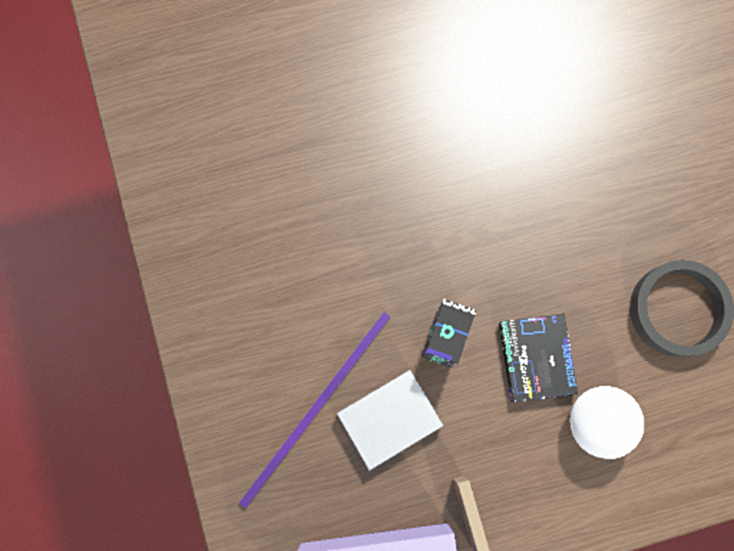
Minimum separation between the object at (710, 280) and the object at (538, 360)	0.07 m
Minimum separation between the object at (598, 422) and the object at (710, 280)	0.06 m
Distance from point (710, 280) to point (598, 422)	0.19 m
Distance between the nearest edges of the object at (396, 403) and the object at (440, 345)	0.02 m
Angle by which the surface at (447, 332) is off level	0 degrees
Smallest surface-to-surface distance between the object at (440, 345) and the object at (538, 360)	0.03 m
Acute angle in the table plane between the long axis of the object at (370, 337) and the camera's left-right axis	53 degrees
